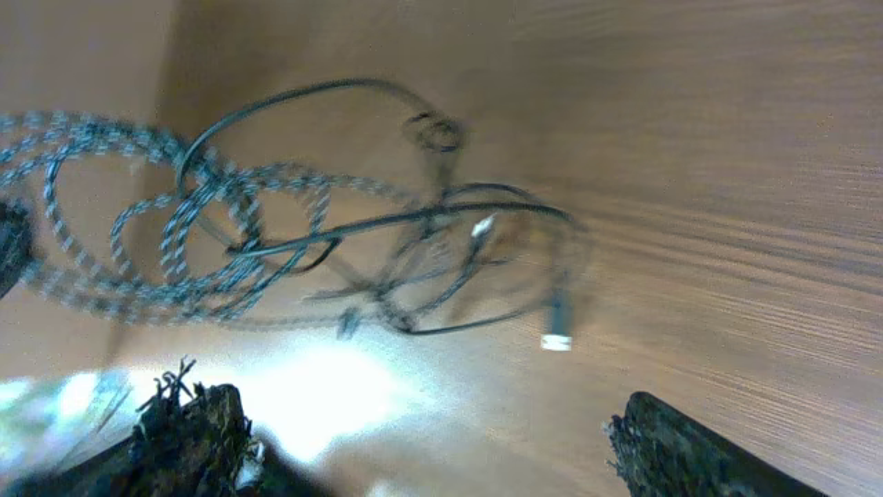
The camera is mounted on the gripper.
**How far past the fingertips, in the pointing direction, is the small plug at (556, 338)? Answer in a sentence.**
The gripper's remaining advance to be level with the small plug at (556, 338) is 8.6 in.

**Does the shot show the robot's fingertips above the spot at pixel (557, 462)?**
Yes.

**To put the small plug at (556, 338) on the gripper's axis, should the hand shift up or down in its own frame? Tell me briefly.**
Move down.

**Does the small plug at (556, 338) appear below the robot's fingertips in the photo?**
No.

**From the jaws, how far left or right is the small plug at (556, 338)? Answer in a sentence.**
The left/right displacement of the small plug at (556, 338) relative to the tool tip is 3.6 in right.

